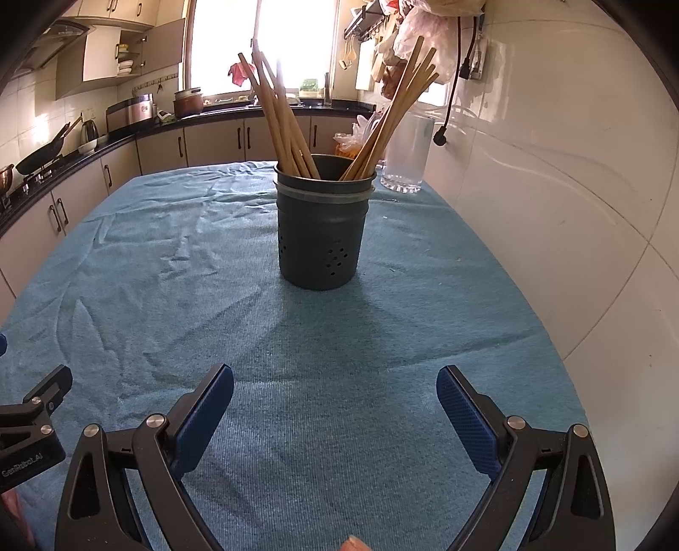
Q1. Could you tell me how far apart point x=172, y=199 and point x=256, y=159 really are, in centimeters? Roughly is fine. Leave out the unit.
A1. 113

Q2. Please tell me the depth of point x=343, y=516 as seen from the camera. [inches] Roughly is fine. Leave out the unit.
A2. 4

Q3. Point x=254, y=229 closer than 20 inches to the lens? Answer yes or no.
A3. Yes.

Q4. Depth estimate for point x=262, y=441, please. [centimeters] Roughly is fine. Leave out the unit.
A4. 13

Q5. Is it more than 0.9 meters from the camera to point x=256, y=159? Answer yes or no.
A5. Yes.

